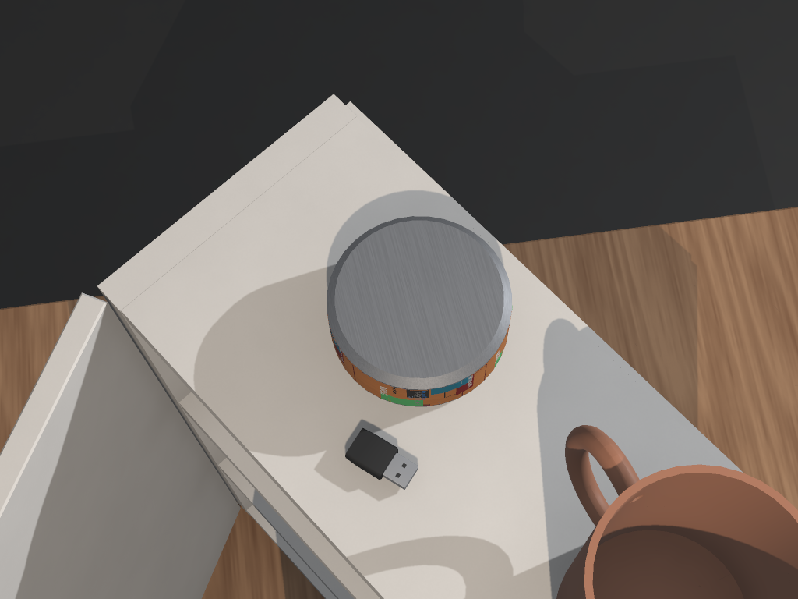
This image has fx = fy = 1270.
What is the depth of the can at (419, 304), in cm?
59.1
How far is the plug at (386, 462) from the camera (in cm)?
57.9
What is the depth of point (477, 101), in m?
2.073
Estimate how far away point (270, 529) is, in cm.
104.1
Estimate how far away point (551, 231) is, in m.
1.986
